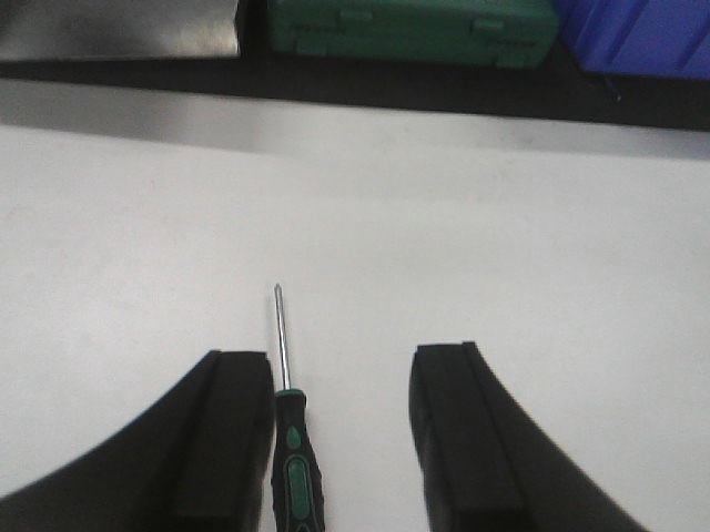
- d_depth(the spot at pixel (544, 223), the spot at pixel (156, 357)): 15 centimeters.
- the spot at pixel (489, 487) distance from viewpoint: 7 centimeters.
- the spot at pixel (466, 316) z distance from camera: 48 centimeters.
